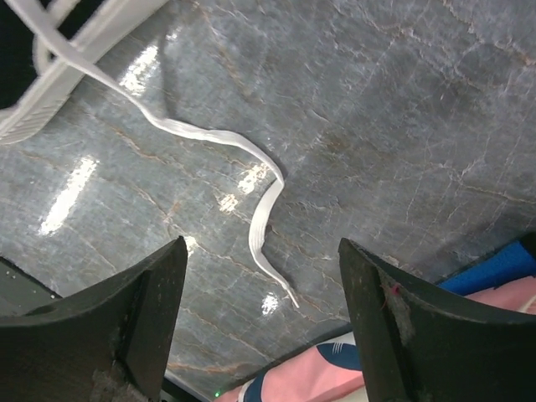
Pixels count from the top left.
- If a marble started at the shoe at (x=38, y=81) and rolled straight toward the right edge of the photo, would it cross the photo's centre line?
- Yes.
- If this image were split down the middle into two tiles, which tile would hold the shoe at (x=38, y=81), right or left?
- Left.
